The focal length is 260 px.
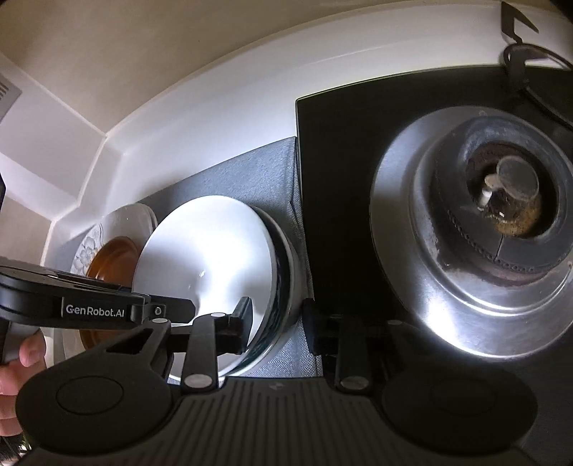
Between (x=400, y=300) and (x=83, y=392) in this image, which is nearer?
(x=83, y=392)

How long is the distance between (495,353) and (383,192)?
0.451 ft

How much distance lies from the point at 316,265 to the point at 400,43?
0.292 m

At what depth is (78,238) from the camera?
387 millimetres

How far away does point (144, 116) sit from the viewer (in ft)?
1.194

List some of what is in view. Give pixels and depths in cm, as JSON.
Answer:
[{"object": "steel gas burner", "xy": [498, 194], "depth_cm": 11.7}]

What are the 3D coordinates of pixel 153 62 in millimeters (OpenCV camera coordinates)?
(-172, -248, 284)

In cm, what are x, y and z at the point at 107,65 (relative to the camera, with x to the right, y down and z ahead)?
(-24.6, -25.5, 26.9)

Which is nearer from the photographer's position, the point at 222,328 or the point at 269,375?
the point at 222,328

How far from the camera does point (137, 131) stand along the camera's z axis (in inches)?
15.36

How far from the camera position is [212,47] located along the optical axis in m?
0.277

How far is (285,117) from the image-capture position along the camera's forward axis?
268mm

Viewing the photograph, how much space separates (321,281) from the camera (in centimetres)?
18.5

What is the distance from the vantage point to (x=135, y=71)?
11.51 inches

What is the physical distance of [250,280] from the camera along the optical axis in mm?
171

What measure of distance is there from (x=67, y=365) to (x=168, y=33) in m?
0.364

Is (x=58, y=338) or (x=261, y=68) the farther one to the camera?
(x=58, y=338)

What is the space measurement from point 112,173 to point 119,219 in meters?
0.189
